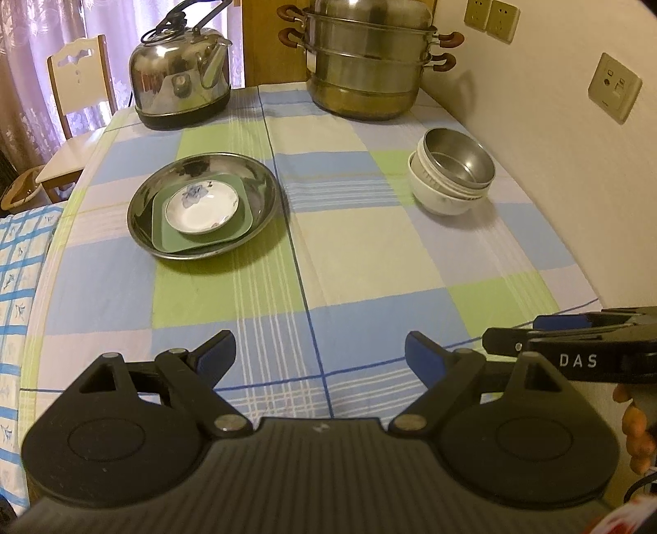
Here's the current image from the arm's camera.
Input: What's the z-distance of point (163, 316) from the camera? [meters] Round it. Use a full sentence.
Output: The distance between the lens and point (163, 316) is 0.30 m.
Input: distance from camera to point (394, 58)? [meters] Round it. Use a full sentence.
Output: Relative to the camera, point (394, 58) sits at a depth of 0.47 m.
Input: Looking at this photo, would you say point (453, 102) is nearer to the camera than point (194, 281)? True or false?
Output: False.
